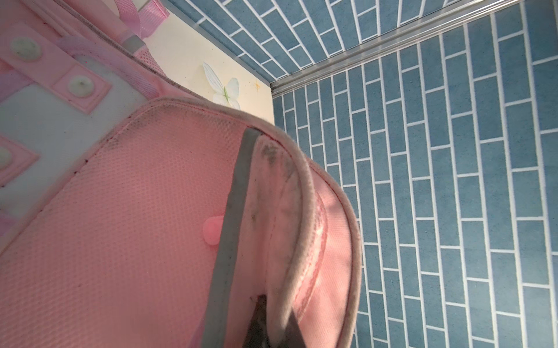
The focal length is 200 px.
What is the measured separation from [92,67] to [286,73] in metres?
0.533

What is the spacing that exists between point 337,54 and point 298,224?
2.009ft

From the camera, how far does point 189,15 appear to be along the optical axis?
0.378 meters

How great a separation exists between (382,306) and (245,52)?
0.729 metres

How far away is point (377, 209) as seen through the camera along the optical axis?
532mm

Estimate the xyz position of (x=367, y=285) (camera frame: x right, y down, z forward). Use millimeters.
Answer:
(273, 252, 553)

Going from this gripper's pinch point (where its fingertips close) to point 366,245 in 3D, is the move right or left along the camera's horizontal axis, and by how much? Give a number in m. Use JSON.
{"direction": "right", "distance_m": 0.269}

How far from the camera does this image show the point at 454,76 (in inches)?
17.43

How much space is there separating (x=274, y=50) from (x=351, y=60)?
0.705ft

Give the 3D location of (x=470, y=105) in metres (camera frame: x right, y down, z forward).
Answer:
(0.439, -0.176, 0.431)

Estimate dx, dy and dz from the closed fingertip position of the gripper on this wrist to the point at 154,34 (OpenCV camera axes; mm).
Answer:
(-178, -275, 206)

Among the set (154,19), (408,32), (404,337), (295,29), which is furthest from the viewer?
(404,337)

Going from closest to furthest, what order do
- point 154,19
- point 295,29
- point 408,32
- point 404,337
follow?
1. point 154,19
2. point 295,29
3. point 408,32
4. point 404,337

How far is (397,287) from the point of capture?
0.517 meters

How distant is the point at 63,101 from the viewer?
0.164m

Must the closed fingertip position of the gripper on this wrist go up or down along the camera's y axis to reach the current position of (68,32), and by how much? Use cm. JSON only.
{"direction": "up", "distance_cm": 17.7}

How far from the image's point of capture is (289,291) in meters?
0.070

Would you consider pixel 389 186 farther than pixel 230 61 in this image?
Yes

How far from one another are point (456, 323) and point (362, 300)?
202 millimetres

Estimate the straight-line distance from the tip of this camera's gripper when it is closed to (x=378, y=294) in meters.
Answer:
0.580

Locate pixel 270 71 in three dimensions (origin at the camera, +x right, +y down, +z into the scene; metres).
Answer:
(-0.003, -0.331, 0.584)

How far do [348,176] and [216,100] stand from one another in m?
0.398

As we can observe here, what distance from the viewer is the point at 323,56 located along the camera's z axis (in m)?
0.542

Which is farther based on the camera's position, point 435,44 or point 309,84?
point 309,84

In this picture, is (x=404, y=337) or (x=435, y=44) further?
(x=404, y=337)

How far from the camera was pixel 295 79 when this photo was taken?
0.613 metres

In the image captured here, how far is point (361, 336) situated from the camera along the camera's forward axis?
569 millimetres
